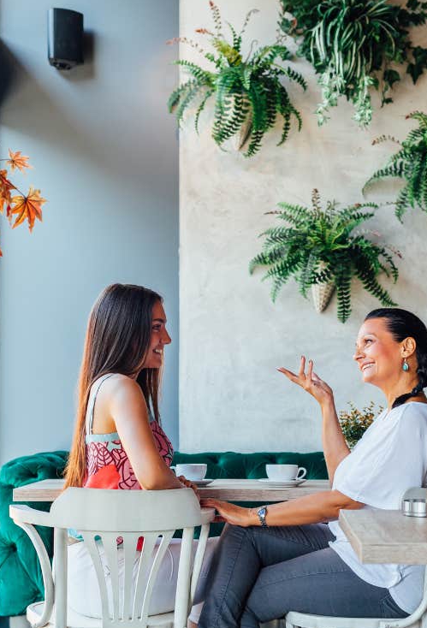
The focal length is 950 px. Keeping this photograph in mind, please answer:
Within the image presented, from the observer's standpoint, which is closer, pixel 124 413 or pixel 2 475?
pixel 124 413

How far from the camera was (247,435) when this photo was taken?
432cm

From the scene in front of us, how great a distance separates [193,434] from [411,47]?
2.04m

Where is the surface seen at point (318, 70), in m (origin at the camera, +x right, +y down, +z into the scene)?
(0.48, -1.10, 4.31)

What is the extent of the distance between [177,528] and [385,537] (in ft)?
2.27

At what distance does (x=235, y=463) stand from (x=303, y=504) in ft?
4.98

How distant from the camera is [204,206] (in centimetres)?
440

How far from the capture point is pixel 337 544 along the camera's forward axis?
2548 millimetres

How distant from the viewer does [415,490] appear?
2227 millimetres

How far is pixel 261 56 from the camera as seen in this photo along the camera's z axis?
4.34 m

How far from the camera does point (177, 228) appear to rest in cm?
444

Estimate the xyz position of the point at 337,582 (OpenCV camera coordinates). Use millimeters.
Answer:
(325, 704, 2462)

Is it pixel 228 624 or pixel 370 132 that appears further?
pixel 370 132

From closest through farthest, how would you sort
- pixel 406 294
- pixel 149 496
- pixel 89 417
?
pixel 149 496, pixel 89 417, pixel 406 294

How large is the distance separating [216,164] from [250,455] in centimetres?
134

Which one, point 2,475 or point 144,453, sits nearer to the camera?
point 144,453

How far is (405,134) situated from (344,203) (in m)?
0.42

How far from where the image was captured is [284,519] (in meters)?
2.57

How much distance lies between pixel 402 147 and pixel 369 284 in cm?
66

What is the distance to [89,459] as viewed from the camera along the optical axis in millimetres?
2727

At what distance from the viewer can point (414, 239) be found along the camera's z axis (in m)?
4.33

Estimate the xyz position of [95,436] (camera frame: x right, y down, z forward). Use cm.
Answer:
(-33, 35, 271)

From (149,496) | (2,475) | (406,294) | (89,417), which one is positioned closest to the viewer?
(149,496)
